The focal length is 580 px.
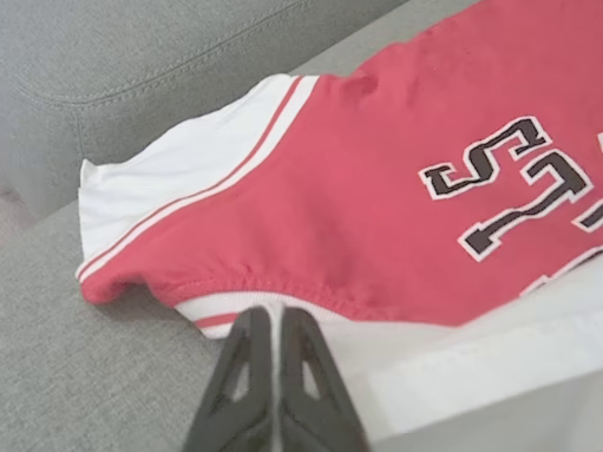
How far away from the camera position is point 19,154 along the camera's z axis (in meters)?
0.484

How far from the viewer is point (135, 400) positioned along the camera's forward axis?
0.200m

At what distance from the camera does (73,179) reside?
0.449 metres

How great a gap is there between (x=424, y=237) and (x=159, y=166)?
152 millimetres

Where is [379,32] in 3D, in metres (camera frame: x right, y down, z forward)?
(0.051, -0.127, 0.396)

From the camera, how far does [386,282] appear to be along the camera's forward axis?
0.701 feet

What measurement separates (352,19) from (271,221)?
0.330 m

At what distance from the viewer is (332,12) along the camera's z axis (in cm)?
50.3

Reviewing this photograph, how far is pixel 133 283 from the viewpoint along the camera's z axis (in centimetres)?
24.3

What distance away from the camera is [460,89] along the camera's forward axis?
299 millimetres

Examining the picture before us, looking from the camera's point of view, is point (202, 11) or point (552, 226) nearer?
point (552, 226)

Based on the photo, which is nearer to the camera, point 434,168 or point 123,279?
point 123,279

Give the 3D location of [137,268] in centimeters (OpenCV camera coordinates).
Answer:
(-6.3, 1.7, 22.0)

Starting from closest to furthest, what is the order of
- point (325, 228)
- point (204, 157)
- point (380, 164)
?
point (325, 228) → point (380, 164) → point (204, 157)

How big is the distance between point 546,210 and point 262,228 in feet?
0.365

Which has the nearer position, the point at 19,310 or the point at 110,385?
the point at 110,385

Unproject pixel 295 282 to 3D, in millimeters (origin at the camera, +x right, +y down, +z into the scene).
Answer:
(-2, 21, 206)

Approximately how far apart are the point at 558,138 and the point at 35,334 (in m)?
0.239

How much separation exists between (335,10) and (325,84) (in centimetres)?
22.4

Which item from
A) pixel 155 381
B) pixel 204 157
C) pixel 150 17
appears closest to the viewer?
pixel 155 381

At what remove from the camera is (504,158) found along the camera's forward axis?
0.833ft

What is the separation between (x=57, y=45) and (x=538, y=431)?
0.457 meters

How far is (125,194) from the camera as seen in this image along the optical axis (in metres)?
0.294
